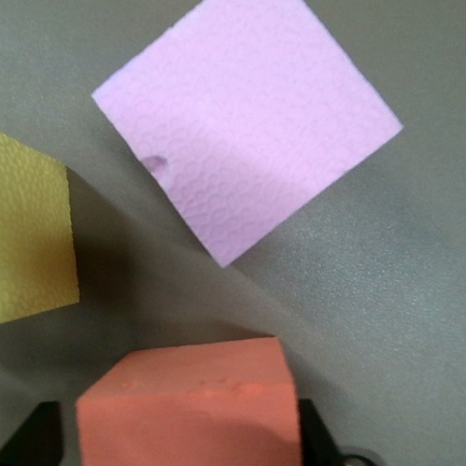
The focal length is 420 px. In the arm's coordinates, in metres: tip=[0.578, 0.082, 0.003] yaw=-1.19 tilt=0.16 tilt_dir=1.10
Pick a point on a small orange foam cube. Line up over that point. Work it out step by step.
Small orange foam cube: at (188, 426)
Going straight down, the gripper lands at: (177, 408)
Error right in the image ~ 0.012 m
Error up in the image ~ 0.013 m (as if seen from straight overhead; perspective puts the point's pixel below the landing spot)
Image right, in the arm's axes = (cos(yaw), sin(yaw)) = (cos(-1.19), sin(-1.19)) = (0.372, -0.928)
Image up, in the arm's axes = (-sin(yaw), cos(yaw)) = (0.928, 0.372)
Move = error right * image right + error up * image up = 0.012 * (0.372, -0.928) + 0.013 * (0.928, 0.372) = (0.017, -0.006) m
New position = tip + move = (0.578, 0.082) + (0.017, -0.006) = (0.595, 0.076) m
Length of the move = sqrt(0.017**2 + (-0.006)**2) = 0.018 m
Lined up before moving (within 0.02 m)? 0.018 < 0.02, so yes
